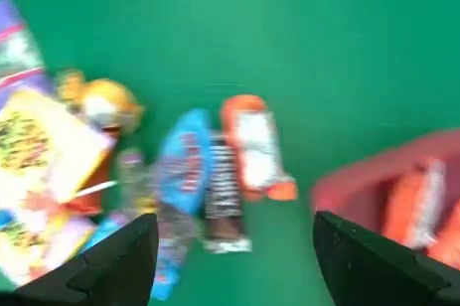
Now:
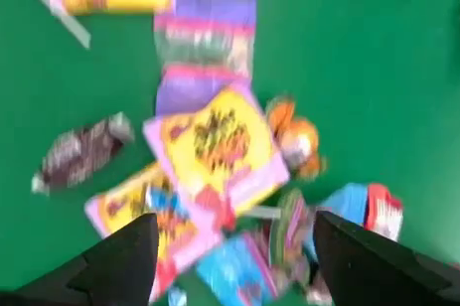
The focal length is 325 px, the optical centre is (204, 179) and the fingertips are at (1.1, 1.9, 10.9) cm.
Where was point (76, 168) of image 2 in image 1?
out of view
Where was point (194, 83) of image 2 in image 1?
out of view
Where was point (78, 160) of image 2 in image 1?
out of view
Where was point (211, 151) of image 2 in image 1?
[13, 158]
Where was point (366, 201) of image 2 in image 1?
[218, 121]
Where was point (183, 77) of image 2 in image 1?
out of view
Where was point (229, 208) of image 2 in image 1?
[52, 199]
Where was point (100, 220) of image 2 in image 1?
out of view
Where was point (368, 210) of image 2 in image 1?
[224, 128]
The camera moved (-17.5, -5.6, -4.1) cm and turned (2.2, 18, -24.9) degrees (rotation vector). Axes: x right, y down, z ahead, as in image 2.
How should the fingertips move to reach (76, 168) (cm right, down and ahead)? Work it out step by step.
In image 1: out of view, so can't triangulate
Depth ~ 20.7 cm
Right of the camera = (x - centre x) * depth / focal length = (76 - 204) * 20.7 / 325 = -8.2 cm
Down from the camera = (y - centre y) * depth / focal length = (168 - 179) * 20.7 / 325 = -0.7 cm
Offset = (right, down, depth) - fingertips = (-8.2, -0.7, 20.7) - (1.1, 1.9, 10.9) = (-9.3, -2.6, 9.8) cm
Would the fingertips close on that exact spot? no
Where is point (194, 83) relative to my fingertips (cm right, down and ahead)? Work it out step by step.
In image 1: out of view, so can't triangulate
Depth ~ 22.0 cm
Right of the camera = (x - centre x) * depth / focal length = (194 - 204) * 22.0 / 325 = -0.7 cm
Down from the camera = (y - centre y) * depth / focal length = (83 - 179) * 22.0 / 325 = -6.5 cm
Offset = (right, down, depth) - fingertips = (-0.7, -6.5, 22.0) - (1.1, 1.9, 10.9) = (-1.8, -8.4, 11.1) cm
Would the fingertips close on that exact spot? no
